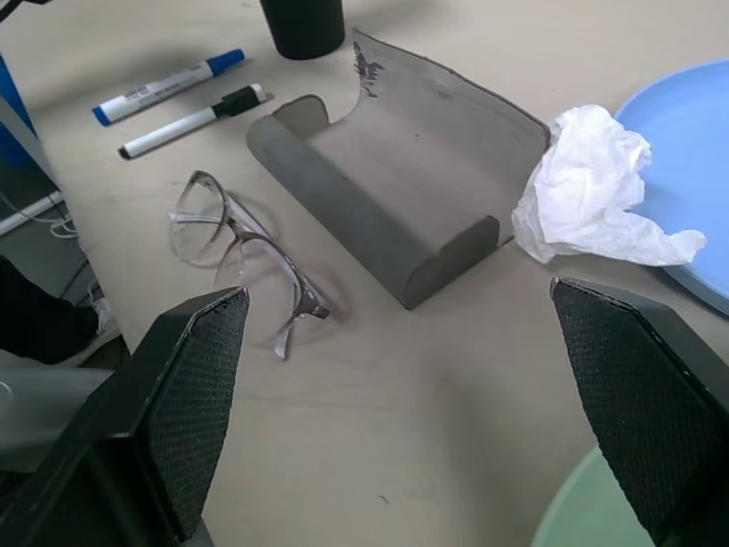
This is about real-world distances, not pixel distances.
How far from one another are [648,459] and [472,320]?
12.8 centimetres

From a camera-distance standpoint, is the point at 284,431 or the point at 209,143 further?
the point at 209,143

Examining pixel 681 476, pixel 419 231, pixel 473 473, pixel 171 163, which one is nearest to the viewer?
pixel 681 476

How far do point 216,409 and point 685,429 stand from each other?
72 mm

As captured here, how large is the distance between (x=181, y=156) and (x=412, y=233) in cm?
18.5

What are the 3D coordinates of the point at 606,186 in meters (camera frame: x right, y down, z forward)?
(0.106, -0.037, 0.191)

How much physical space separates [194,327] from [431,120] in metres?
0.242

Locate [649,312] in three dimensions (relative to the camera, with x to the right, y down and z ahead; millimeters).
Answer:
(48, 7, 73)

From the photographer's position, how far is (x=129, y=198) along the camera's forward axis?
0.963 feet

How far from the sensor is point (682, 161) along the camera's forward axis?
0.231 meters

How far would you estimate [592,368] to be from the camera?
3.35 inches

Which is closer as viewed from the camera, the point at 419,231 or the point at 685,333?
the point at 685,333

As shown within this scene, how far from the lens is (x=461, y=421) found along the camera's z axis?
0.172m

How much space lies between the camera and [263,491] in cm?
16.7

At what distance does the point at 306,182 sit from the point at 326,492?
0.526 feet

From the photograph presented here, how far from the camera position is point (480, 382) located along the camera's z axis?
0.590 ft

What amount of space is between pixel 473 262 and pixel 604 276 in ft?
0.186

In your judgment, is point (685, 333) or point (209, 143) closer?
point (685, 333)

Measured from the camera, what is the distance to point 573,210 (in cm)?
19.2

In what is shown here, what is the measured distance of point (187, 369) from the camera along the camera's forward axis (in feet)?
0.225

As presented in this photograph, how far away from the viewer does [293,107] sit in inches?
11.51

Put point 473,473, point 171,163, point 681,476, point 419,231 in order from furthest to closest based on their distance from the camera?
1. point 171,163
2. point 419,231
3. point 473,473
4. point 681,476

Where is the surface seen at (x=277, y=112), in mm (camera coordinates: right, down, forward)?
(-51, -102, 287)
